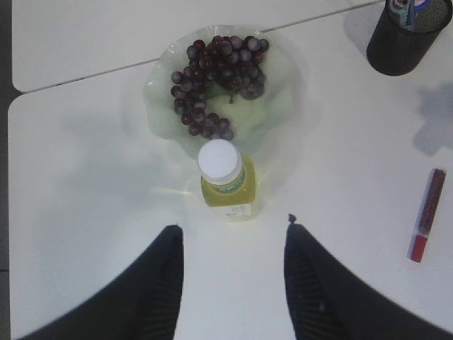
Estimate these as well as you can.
From the end effector fingertips to the red pen at x=427, y=219 it is forty-four centimetres.
Straight-line range from the fingertips to the dark grape at x=177, y=76: forty-three centimetres.
The forward offset of the bottle at x=228, y=180 from the gripper's fingertips along the gripper's pointing direction is nineteen centimetres.
